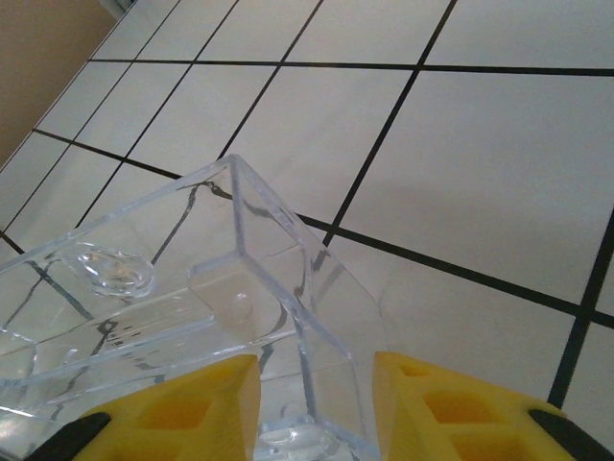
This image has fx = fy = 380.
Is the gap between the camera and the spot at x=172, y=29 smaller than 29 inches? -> Yes.
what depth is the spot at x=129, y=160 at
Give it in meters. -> 0.29 meters.
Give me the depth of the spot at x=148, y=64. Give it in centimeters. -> 35 centimeters.
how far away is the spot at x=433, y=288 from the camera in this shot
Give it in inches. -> 6 inches.
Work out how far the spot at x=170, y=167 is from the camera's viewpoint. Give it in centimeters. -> 26 centimeters.
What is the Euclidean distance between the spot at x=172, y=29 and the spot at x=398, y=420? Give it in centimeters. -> 40 centimeters.
